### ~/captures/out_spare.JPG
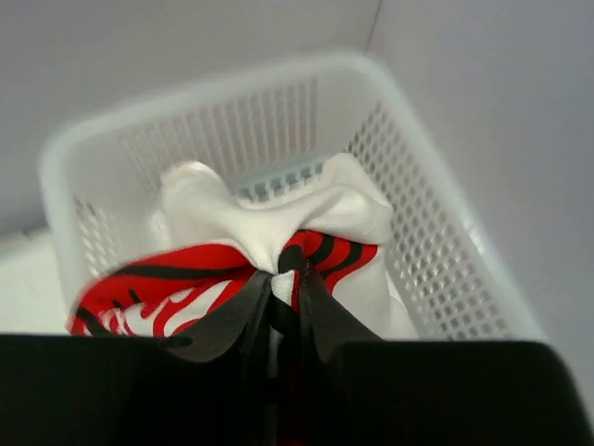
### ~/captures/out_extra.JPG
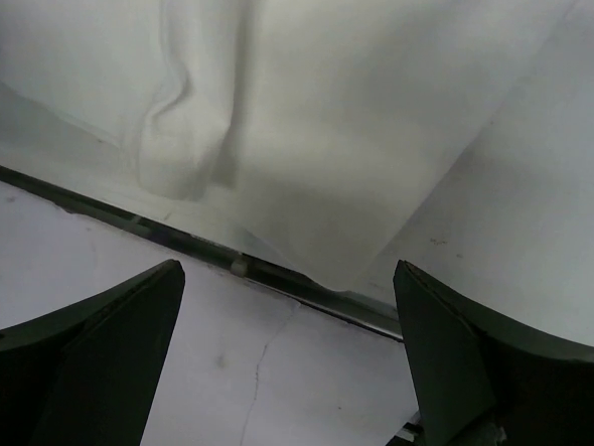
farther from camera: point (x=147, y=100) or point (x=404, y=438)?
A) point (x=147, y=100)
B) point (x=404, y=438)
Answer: B) point (x=404, y=438)
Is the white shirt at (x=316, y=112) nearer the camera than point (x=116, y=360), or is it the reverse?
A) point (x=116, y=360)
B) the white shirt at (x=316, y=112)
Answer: A) point (x=116, y=360)
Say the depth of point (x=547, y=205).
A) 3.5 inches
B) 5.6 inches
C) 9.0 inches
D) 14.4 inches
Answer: B) 5.6 inches
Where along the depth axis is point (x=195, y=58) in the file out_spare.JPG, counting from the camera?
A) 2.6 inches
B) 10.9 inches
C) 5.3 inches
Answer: B) 10.9 inches
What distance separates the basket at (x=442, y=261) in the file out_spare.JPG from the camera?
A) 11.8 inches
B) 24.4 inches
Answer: A) 11.8 inches
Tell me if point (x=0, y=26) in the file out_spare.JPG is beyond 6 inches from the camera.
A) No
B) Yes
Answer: B) Yes
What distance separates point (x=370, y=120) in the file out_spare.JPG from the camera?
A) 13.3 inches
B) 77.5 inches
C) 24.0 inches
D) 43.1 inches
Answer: A) 13.3 inches
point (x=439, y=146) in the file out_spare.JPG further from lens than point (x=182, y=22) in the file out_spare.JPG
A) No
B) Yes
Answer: B) Yes
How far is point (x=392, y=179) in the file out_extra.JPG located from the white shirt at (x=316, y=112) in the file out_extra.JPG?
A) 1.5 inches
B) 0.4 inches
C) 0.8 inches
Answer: A) 1.5 inches
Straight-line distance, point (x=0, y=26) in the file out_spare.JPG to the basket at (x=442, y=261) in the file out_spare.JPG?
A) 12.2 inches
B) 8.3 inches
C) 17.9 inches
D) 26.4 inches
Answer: A) 12.2 inches
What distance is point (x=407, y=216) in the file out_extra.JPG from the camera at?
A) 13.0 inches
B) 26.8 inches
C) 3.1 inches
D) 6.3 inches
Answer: D) 6.3 inches
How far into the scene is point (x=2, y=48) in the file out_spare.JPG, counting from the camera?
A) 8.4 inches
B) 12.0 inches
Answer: A) 8.4 inches
